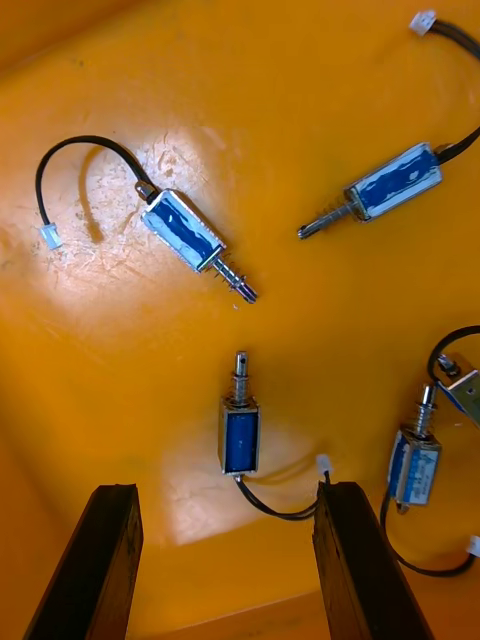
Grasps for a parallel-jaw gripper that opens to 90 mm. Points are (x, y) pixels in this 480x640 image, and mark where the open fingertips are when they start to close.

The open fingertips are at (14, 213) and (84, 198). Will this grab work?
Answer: Yes

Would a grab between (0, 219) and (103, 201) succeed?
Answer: Yes

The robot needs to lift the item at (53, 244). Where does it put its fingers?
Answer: [[18, 210], [82, 201]]

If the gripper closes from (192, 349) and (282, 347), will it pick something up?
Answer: No

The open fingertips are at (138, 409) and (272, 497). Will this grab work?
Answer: No

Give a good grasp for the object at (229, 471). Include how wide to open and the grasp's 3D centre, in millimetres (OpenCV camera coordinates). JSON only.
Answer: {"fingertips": [[197, 407], [286, 412]], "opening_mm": 39, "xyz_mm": [5, 43, 171]}

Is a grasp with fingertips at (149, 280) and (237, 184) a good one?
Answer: Yes

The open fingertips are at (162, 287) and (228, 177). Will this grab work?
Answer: Yes

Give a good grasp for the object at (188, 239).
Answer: [[167, 275], [234, 206]]

